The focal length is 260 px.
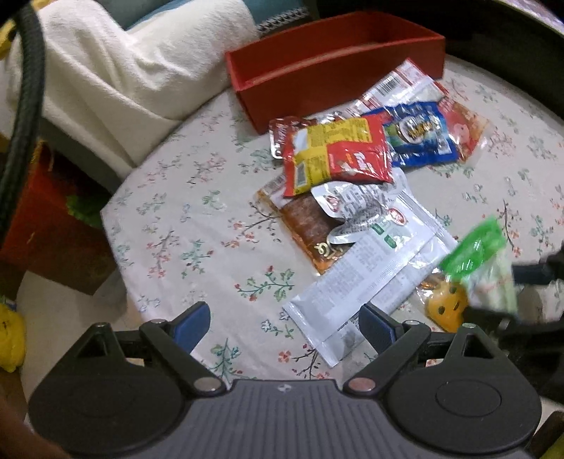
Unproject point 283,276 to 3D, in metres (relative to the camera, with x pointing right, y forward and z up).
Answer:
(0.000, 0.222, -0.026)

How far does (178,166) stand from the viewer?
329 mm

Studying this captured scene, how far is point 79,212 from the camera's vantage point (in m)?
0.358

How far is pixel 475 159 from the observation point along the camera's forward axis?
0.692 ft

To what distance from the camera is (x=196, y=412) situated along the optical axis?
4.9 cm

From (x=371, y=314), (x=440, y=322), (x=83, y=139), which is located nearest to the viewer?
(x=371, y=314)

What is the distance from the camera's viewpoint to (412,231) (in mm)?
183

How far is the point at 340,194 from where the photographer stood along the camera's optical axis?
0.684 feet

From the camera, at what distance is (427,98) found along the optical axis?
0.725 ft

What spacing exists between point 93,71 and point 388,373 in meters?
0.431

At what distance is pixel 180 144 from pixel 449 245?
14.61 inches

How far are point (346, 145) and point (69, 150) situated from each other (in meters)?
0.395

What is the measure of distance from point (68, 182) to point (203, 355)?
1.349 ft

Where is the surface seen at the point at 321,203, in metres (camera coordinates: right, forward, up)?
(0.030, 0.209, 0.033)

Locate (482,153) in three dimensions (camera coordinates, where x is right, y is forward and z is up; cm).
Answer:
(21.4, 21.1, 9.9)

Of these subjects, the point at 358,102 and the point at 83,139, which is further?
the point at 83,139

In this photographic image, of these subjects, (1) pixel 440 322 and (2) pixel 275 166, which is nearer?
(1) pixel 440 322

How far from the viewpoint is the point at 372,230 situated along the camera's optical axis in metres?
0.192

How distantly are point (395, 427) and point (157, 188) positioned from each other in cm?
36.2

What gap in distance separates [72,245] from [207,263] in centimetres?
33.2

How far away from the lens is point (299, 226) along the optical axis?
0.227m

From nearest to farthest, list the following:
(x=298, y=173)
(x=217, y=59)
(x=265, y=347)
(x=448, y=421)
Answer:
(x=448, y=421), (x=265, y=347), (x=298, y=173), (x=217, y=59)

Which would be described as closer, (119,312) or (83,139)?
(83,139)
